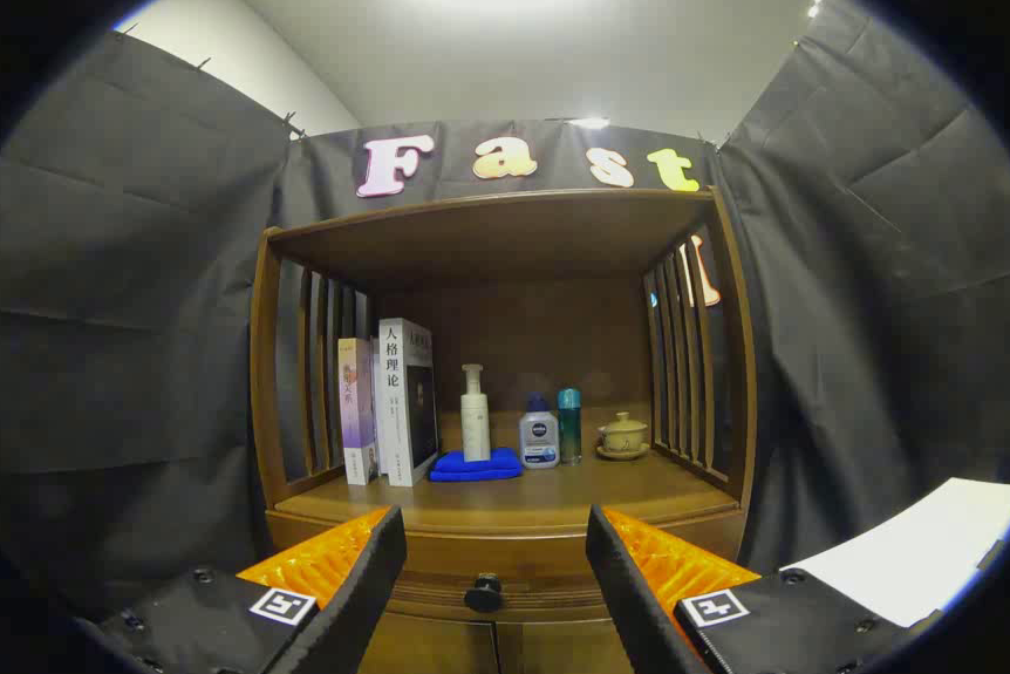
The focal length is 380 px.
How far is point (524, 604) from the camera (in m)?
0.321
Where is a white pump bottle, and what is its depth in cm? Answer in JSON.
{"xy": [475, 401], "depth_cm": 59.6}
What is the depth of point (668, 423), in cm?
61.0
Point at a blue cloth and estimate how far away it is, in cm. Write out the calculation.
Pixel: (454, 469)
Edge pixels: (433, 467), (519, 462)
Apparent span = sqrt((519 - 433)**2 + (467 - 462)**2) = 86 px
Real span ~ 12.7 cm
Distance from the camera = focal length * real span / apparent span = 380 * 12.7 / 86 = 56.1 cm
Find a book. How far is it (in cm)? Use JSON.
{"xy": [407, 366], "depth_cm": 52.3}
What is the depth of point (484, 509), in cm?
41.2
